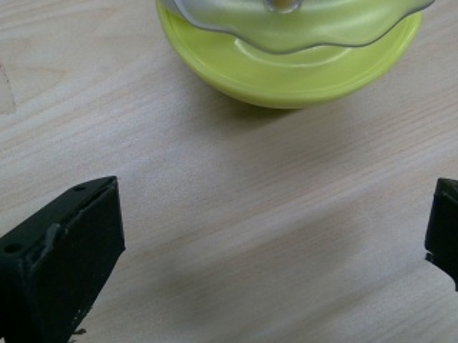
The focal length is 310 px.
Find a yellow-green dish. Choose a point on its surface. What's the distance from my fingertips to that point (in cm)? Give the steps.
Where the fingertips would meet: pixel (272, 192), depth ≈ 11.4 cm
Yellow-green dish: pixel (298, 80), depth ≈ 9.2 cm
Ahead = object depth − fingertip depth = 9.2 − 11.4 = -2.2 cm
Right of the fingertips ≈ 0.6 cm
Down from the fingertips ≈ -3.5 cm
Straight-line distance = √(ahead² + right² + down²) = √((-2.2)² + 0.6² + (-3.5)²) = 4.2 cm
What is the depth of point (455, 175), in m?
0.130
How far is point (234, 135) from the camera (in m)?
0.130
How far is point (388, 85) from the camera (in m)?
0.137
